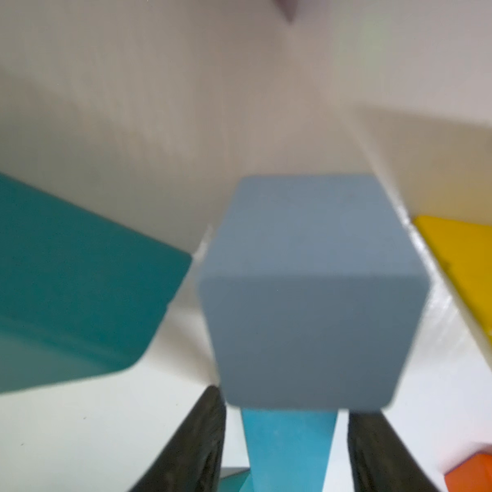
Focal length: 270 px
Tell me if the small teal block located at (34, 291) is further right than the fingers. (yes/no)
No.
